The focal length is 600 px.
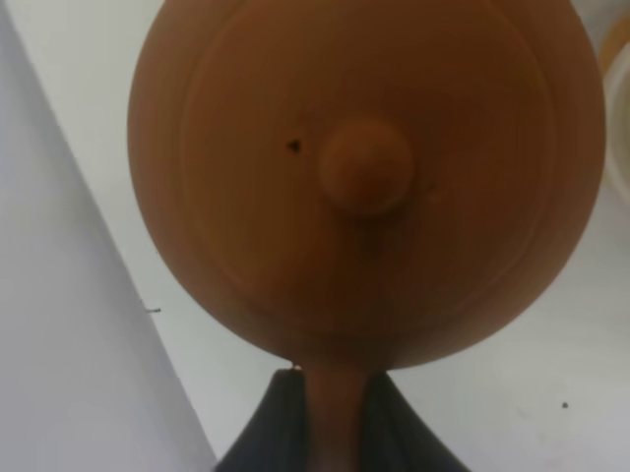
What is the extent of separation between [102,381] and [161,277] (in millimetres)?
73

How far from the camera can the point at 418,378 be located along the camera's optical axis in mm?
253

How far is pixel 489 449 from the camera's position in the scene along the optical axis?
25.6 cm

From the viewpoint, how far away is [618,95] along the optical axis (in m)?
0.160

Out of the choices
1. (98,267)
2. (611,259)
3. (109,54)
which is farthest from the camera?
(98,267)

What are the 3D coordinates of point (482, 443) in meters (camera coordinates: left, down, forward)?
(-0.072, 0.089, 0.256)

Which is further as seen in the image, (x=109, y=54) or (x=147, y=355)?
(x=147, y=355)

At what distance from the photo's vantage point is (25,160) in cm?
29.8

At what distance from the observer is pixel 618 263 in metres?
0.191

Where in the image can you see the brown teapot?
[364,176]

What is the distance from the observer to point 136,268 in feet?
1.055

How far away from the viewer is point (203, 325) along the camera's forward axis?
315 mm

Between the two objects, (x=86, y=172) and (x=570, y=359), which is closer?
(x=570, y=359)

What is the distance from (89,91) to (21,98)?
3.7cm

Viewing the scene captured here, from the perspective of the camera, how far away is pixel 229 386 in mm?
322

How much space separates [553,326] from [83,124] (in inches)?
8.96

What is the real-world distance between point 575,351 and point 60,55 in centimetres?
24.9

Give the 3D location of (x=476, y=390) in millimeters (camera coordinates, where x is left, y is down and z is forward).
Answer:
(-66, 64, 243)
